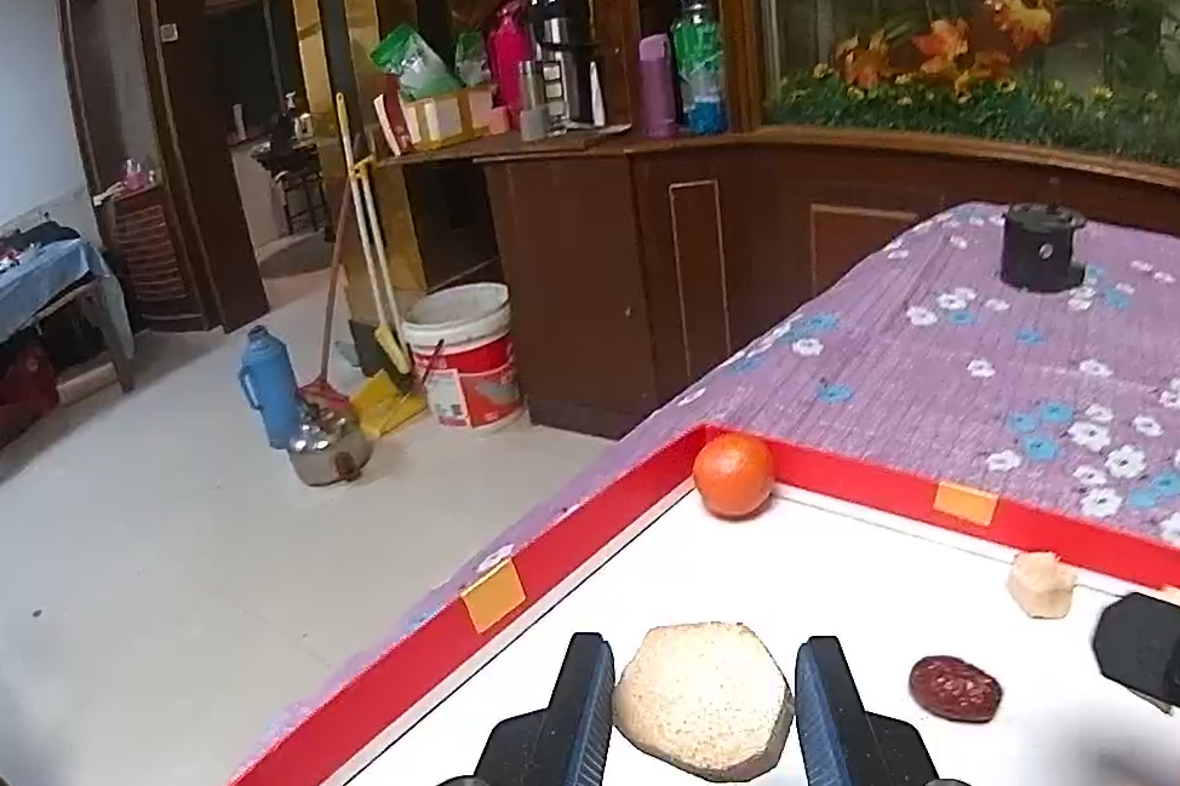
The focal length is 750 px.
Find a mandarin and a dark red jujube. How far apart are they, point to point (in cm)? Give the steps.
Mandarin: pixel (733, 478), depth ~ 30.8 cm
Dark red jujube: pixel (956, 687), depth ~ 21.2 cm
Offset in the image plane ~ 9.0 cm
Depth offset = 30.8 - 21.2 = 9.6 cm
Straight-line distance = sqrt(offset in the image plane**2 + depth offset**2) = sqrt(9.0**2 + 9.6**2) = 13.2 cm
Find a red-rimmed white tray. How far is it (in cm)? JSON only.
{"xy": [589, 539], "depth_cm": 28.8}
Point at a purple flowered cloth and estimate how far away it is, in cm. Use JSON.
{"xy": [1133, 371], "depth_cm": 42.1}
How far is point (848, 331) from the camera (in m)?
0.474
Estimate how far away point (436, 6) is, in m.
1.736
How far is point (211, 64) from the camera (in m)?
2.597
